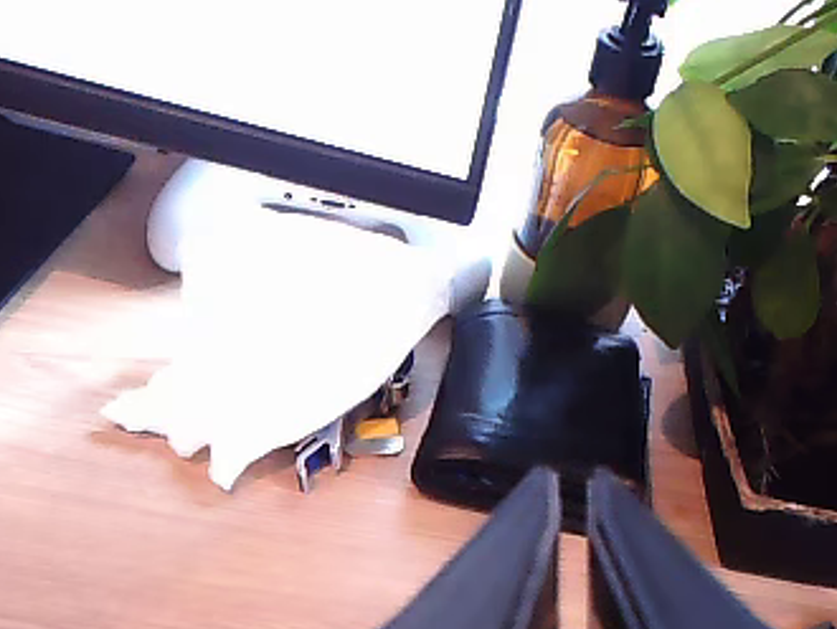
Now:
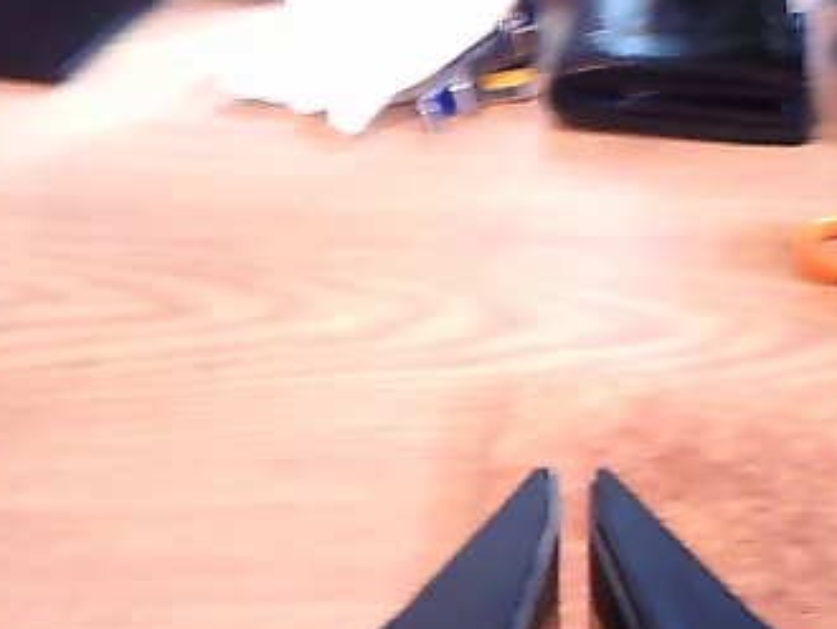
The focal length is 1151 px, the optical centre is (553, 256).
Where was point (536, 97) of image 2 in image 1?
[402, 455]
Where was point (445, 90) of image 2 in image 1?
[323, 446]
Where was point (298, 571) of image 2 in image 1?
out of view
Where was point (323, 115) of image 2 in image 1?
[202, 458]
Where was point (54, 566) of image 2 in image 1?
out of view
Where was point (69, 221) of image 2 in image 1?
out of view
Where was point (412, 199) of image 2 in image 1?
[277, 582]
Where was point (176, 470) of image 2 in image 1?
out of view
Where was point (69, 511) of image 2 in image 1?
out of view
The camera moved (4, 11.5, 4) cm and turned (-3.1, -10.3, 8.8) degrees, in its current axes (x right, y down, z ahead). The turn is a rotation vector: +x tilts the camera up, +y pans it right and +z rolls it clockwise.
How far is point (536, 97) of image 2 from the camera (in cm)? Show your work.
In image 1: (402, 455)
Lens distortion: small
Without the rotation = (402, 455) rotated by (3.1, 10.3, -8.8) degrees = (636, 395)
Disparity in y = 395 − 97 = 298 px
Pixels from centre = 395 − 256 = 139 px
Depth = (focal length × move down − pixels from centre × move ahead) ÷ disparity = (1151 × 11.5 − 139 × 4) ÷ 298 = (13236.5 − 556) ÷ 298 = 12680.5 ÷ 298 = 42.6 cm
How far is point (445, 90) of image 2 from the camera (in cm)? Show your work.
In image 1: (323, 446)
Lens distortion: small
Without the rotation = (323, 446) rotated by (3.1, 10.3, -8.8) degrees = (559, 396)
Disparity in y = 396 − 90 = 306 px
Pixels from centre = 396 − 256 = 140 px
Depth = (focal length × move down − pixels from centre × move ahead) ÷ disparity = (1151 × 11.5 − 140 × 4) ÷ 306 = (13236.5 − 560) ÷ 306 = 12676.5 ÷ 306 = 41.4 cm
